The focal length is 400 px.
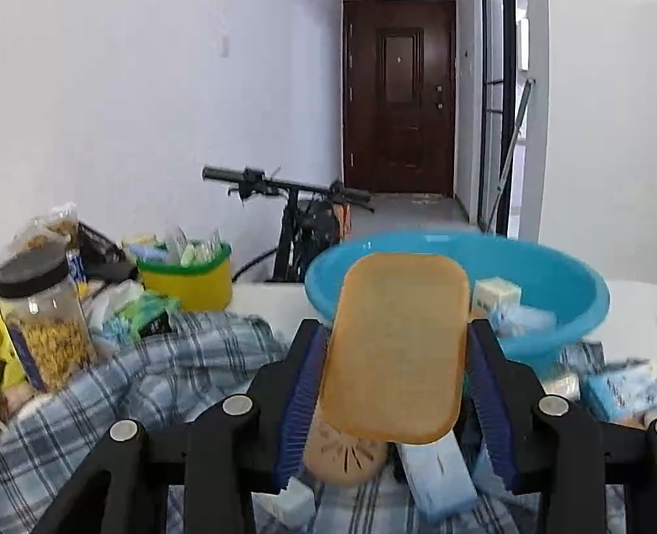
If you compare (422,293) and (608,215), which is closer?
(422,293)

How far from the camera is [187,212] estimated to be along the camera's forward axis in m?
1.18

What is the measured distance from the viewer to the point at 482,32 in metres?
2.68

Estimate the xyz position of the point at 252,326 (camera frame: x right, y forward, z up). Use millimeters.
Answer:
(-89, 457, -70)

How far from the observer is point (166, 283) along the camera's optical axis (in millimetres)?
537

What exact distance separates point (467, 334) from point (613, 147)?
1.80 m

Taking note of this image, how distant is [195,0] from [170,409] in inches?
47.14

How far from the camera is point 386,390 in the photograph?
0.11 metres

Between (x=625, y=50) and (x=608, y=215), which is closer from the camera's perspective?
(x=625, y=50)

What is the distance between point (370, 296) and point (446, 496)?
0.22 metres

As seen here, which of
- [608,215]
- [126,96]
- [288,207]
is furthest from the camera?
[608,215]

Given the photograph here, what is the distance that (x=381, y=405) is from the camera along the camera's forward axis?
0.354 ft

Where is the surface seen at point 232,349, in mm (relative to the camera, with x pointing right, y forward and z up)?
(-103, 411, -88)

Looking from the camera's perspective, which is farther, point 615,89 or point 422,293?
point 615,89

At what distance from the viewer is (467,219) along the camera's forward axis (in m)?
3.48

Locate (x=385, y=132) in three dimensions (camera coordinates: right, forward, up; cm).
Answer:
(59.5, 409.3, 144.5)

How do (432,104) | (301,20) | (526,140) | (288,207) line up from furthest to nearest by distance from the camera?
(432,104)
(301,20)
(526,140)
(288,207)

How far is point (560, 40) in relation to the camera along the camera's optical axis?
4.027ft

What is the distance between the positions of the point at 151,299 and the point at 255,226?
1.31 m

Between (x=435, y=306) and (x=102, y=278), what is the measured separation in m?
0.62

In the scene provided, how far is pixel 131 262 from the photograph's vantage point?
628mm

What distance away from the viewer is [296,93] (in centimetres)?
229.9

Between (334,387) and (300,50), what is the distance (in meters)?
2.59
